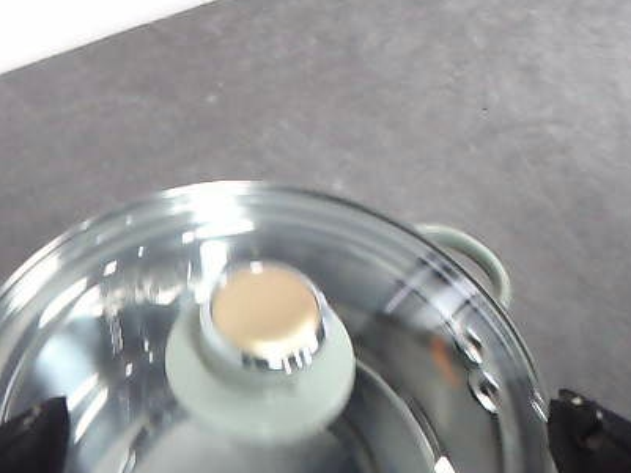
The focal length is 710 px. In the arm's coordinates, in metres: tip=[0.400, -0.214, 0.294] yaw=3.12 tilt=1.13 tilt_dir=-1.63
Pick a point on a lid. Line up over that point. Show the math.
Lid: pixel (255, 415)
Where the gripper would land: below the picture
Offset right in the picture ≈ -0.012 m
Offset up in the picture ≈ 0.067 m
Picture right, in the arm's axes = (cos(yaw), sin(yaw)) = (cos(3.12), sin(3.12)) = (-1.000, 0.022)
Picture up, in the arm's axes = (-sin(yaw), cos(yaw)) = (-0.022, -1.000)
Move = offset right × picture right + offset up × picture up = -0.012 × (-1.000, 0.022) + 0.067 × (-0.022, -1.000) = (0.011, -0.067) m
Goal = tip + move = (0.400, -0.214) + (0.011, -0.067) = (0.411, -0.281) m
Distance to move = √(0.011² + (-0.067)²) = 0.068 m
Lined up already (within 0.02 m)? 0.068 ≥ 0.02, so no
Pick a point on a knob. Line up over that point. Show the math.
Knob: pixel (261, 343)
Where the gripper would land: below the picture
Offset right in the picture ≈ -0.012 m
Offset up in the picture ≈ 0.080 m
Picture right, in the arm's axes = (cos(yaw), sin(yaw)) = (cos(3.12), sin(3.12)) = (-1.000, 0.022)
Picture up, in the arm's axes = (-sin(yaw), cos(yaw)) = (-0.022, -1.000)
Move = offset right × picture right + offset up × picture up = -0.012 × (-1.000, 0.022) + 0.080 × (-0.022, -1.000) = (0.010, -0.080) m
Goal = tip + move = (0.400, -0.214) + (0.010, -0.080) = (0.410, -0.294) m
Distance to move = √(0.010² + (-0.080)²) = 0.081 m
Lined up already (within 0.02 m)? 0.081 ≥ 0.02, so no
